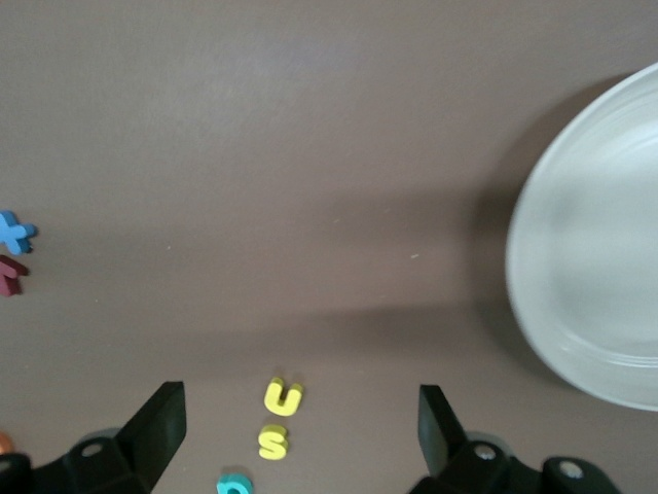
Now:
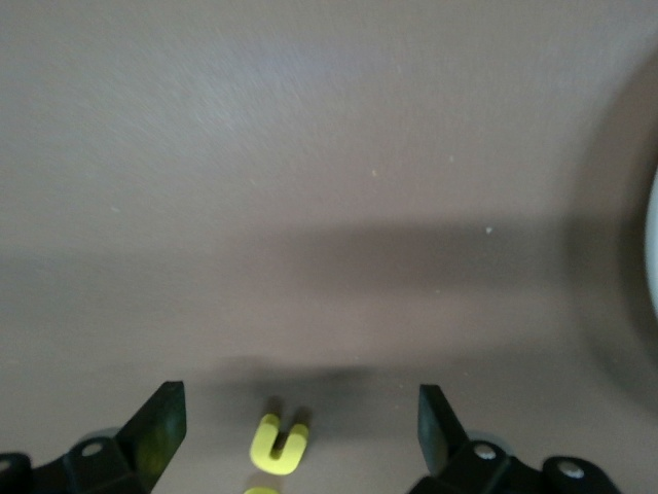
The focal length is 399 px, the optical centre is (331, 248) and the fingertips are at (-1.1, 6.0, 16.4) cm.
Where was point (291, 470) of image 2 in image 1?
[292, 413]
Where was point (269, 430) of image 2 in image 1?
[275, 387]
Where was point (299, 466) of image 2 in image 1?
[298, 410]
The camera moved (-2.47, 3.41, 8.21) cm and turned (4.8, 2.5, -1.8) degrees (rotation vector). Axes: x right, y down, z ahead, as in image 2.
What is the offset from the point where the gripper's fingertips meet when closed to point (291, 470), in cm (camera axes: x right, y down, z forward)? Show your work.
Match in image 1: (292, 413)
Lens distortion: small
Corrected for the turn = (292, 413) rotated by (-4.8, -2.5, 1.8) degrees = (266, 453)
Disparity in x = 266 - 291 = -25 px
Pixels from centre = 266 - 331 = -65 px
Depth = (focal length · move right - pixels from centre · move ahead) / disparity = (399 · (-2.47) - (-65) · 8.21) / (-25) = (-985.53 - (-533.65)) / (-25) = -451.88 / (-25) = 18.1 cm
Right of the camera = (x - centre x) · depth / focal length = (291 - 331) · 18.1 / 399 = -1.8 cm
Down from the camera = (y - centre y) · depth / focal length = (470 - 248) · 18.1 / 399 = 10.1 cm
From the fingertips = (right, down, depth) - fingertips = (-1.8, 10.1, 18.1) - (-1.1, 6.0, 16.4) = (-0.7, 4.1, 1.7) cm
Between the fingers? no
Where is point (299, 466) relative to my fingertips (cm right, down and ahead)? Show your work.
Match in image 1: (298, 410)
Lens distortion: small
Corrected for the turn = (298, 410) rotated by (-4.8, -2.5, 1.8) degrees = (273, 450)
Disparity in x = 273 - 299 = -26 px
Pixels from centre = 273 - 331 = -58 px
Depth = (focal length · move right - pixels from centre · move ahead) / disparity = (399 · (-2.47) - (-58) · 8.21) / (-26) = (-985.53 - (-476.18)) / (-26) = -509.35 / (-26) = 19.6 cm
Right of the camera = (x - centre x) · depth / focal length = (299 - 331) · 19.6 / 399 = -1.6 cm
Down from the camera = (y - centre y) · depth / focal length = (466 - 248) · 19.6 / 399 = 10.7 cm
From the fingertips = (right, down, depth) - fingertips = (-1.6, 10.7, 19.6) - (-1.1, 6.0, 16.4) = (-0.5, 4.7, 3.2) cm
Between the fingers? no
